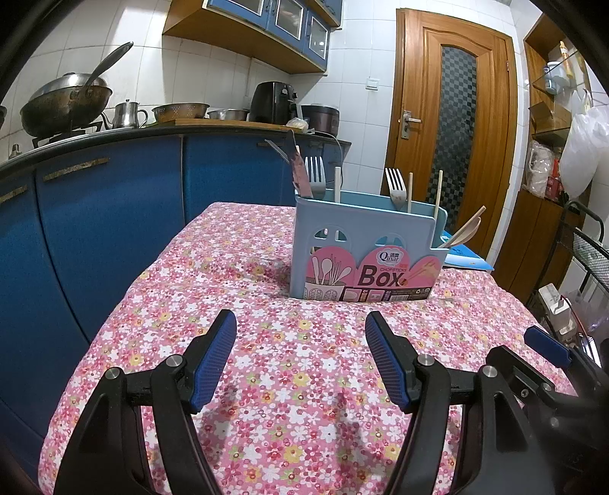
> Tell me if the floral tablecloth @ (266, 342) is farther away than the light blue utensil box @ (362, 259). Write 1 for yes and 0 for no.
0
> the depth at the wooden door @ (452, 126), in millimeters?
Approximately 1067 mm.
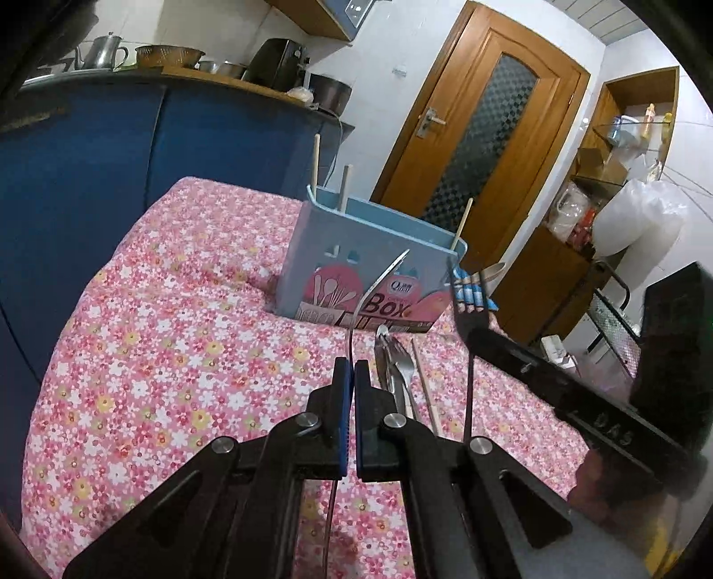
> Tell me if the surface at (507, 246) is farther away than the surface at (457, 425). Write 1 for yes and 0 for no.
1
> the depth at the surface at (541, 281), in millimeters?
Approximately 1099 mm.
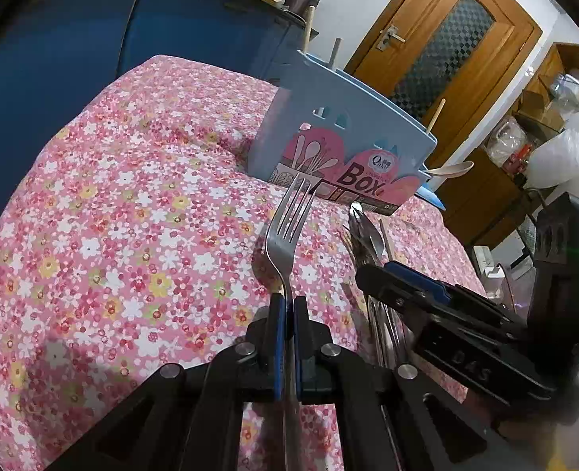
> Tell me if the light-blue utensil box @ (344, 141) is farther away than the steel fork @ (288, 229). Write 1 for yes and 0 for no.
1
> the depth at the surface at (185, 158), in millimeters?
Approximately 179 mm.
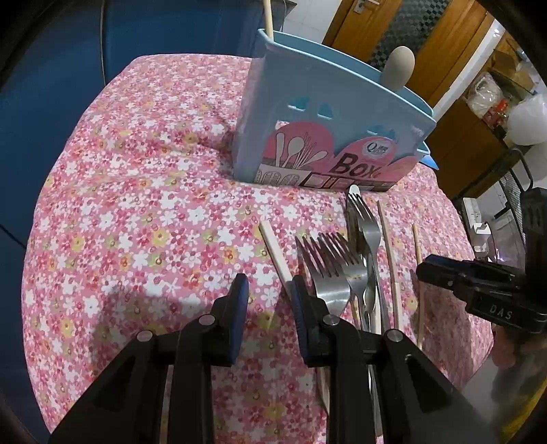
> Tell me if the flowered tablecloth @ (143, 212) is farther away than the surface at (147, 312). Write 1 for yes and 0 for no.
1
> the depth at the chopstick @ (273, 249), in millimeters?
Approximately 142 mm.
